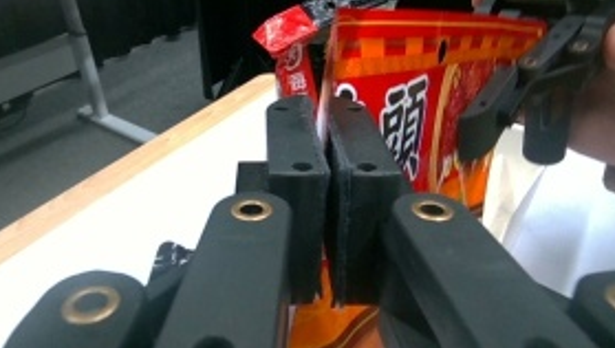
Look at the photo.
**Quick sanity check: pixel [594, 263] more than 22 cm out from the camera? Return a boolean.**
true

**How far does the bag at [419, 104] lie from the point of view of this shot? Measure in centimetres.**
16.3 cm

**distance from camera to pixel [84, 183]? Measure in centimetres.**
57.8 cm

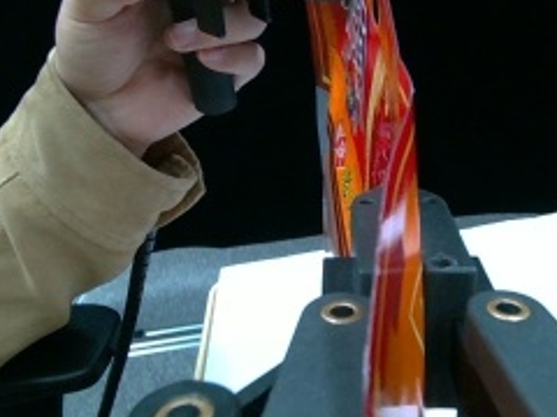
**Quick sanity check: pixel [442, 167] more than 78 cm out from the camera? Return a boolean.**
true

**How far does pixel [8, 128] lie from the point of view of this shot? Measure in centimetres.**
34.6 cm

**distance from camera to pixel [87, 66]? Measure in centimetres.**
27.1 cm

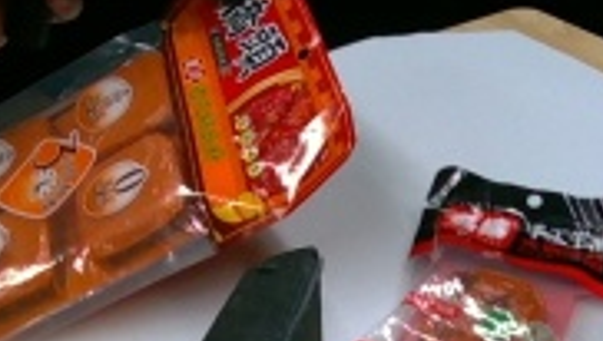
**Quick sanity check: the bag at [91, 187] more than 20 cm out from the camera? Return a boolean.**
true

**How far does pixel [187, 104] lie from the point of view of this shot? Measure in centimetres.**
41.5 cm

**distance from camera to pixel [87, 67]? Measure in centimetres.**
48.6 cm

